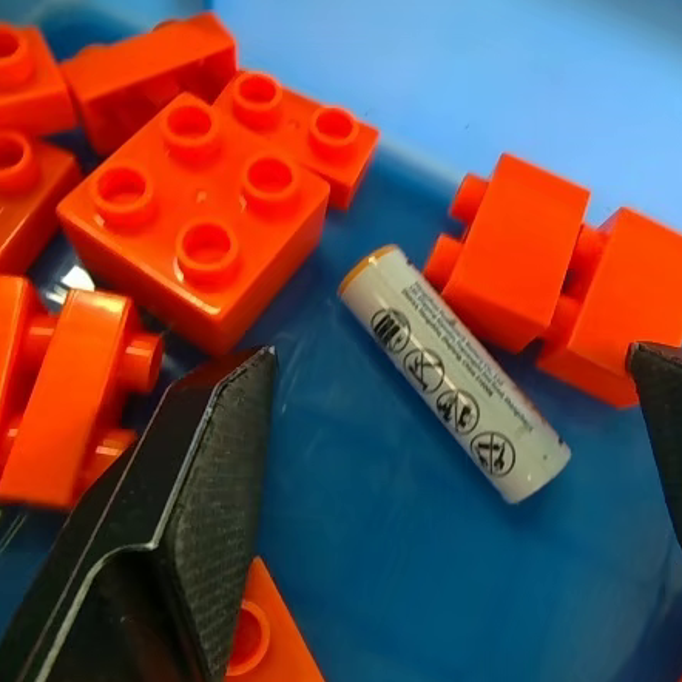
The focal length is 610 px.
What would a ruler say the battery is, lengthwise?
Roughly 48 mm
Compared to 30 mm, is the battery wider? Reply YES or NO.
NO
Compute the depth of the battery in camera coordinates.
Roughly 101 mm
